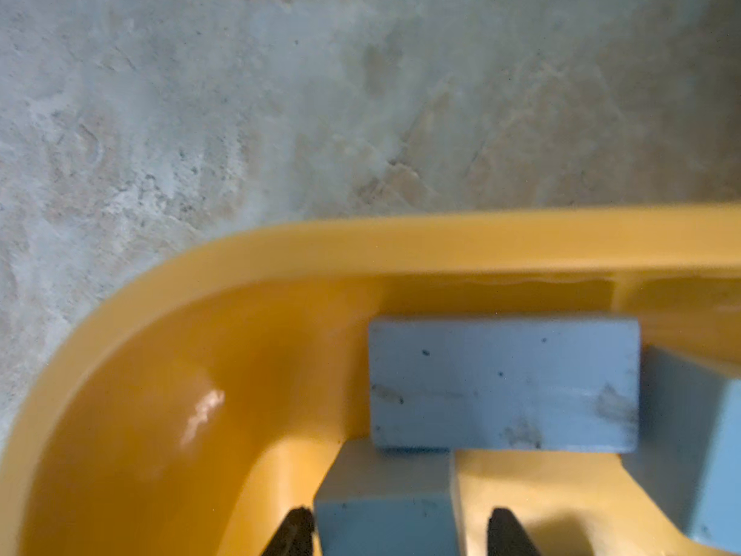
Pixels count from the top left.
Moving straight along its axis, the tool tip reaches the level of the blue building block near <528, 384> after 11 mm.
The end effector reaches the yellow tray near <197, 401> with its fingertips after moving 41 mm to the left, 32 mm up and 3 mm forward.
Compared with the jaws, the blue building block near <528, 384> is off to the right.
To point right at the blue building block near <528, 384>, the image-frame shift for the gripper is up.
